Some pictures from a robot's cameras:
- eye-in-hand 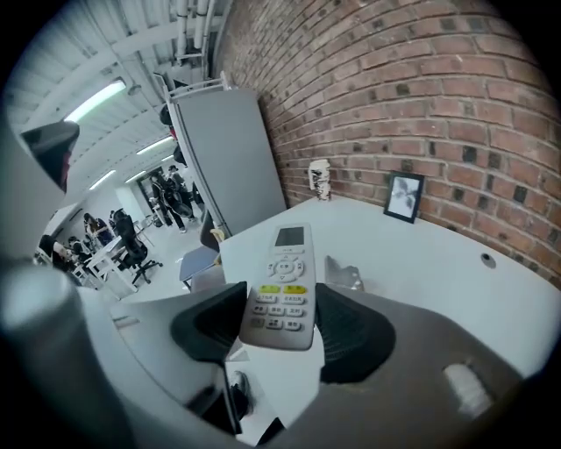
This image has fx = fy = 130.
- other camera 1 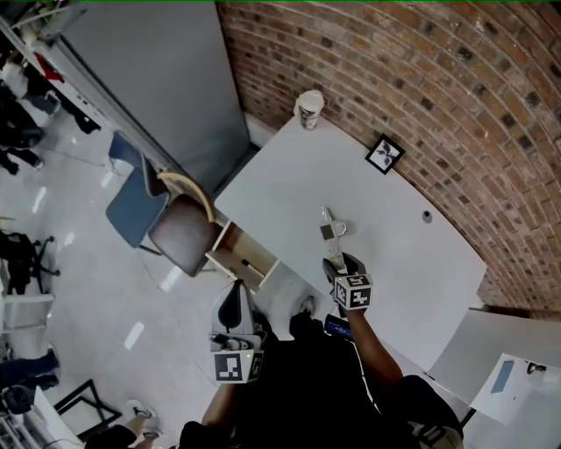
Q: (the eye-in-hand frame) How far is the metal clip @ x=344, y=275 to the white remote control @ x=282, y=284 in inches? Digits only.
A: 7
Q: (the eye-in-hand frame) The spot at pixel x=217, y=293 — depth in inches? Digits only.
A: 3
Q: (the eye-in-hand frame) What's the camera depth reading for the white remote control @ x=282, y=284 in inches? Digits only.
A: 4
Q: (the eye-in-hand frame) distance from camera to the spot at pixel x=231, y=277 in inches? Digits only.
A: 13
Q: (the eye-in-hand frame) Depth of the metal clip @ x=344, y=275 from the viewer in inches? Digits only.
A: 9
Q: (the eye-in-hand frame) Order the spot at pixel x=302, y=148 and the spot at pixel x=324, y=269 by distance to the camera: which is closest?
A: spot at pixel x=324, y=269
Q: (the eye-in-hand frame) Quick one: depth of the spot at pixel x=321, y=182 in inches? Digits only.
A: 21
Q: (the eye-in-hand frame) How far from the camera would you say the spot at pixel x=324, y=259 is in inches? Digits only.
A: 12
